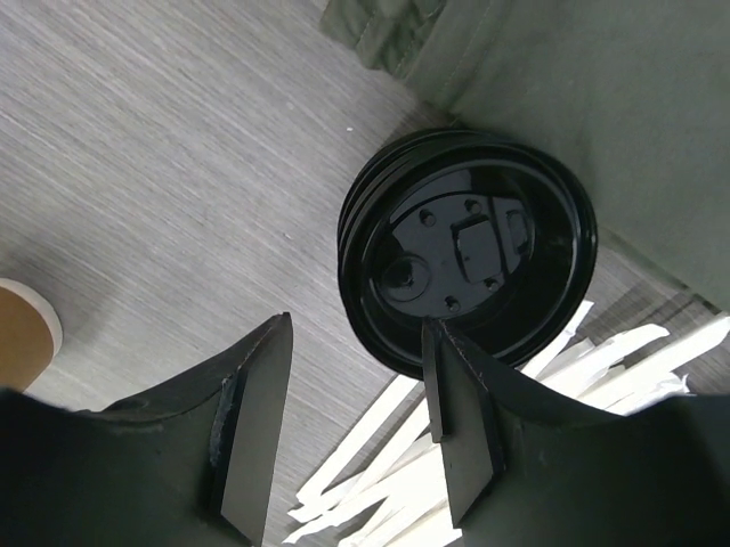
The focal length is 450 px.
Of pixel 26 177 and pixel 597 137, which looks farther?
pixel 26 177

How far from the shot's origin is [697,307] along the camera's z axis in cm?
23.4

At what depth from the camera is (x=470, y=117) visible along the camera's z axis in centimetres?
16.3

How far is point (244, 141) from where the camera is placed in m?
0.219

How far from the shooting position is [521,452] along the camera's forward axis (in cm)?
6.0

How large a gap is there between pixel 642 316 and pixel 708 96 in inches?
4.72

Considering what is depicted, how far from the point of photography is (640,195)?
179 mm

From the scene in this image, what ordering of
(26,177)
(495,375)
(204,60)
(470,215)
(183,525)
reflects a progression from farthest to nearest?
1. (26,177)
2. (204,60)
3. (470,215)
4. (495,375)
5. (183,525)

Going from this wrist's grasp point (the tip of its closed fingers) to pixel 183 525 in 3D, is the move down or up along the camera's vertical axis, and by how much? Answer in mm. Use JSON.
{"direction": "down", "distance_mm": 22}

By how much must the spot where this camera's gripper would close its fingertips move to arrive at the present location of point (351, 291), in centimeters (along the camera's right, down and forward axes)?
(-0.2, -1.2, 0.6)

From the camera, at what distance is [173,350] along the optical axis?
0.896ft

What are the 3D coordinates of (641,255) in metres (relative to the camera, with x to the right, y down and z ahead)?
(0.117, -0.007, 0.189)

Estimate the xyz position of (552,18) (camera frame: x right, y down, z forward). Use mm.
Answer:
(64, -87, 152)

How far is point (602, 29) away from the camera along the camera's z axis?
0.157 meters

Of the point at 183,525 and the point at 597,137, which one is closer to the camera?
the point at 183,525

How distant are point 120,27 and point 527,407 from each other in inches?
9.16

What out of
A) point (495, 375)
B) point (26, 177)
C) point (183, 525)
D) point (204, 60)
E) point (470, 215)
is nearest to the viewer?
point (183, 525)

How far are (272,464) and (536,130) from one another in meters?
0.145

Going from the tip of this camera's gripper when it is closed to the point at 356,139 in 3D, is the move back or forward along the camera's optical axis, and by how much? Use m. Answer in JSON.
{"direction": "forward", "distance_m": 0.066}

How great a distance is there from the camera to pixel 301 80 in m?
0.206

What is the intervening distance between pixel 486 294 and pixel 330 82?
12.0cm

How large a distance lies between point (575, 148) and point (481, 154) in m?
0.054

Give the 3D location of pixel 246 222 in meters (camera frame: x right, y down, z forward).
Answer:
(-0.064, -0.027, 0.237)

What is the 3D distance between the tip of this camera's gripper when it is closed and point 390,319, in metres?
0.023

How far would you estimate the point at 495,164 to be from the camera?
14.2 cm

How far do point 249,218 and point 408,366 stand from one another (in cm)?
12.2

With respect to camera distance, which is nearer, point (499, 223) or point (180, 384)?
point (180, 384)
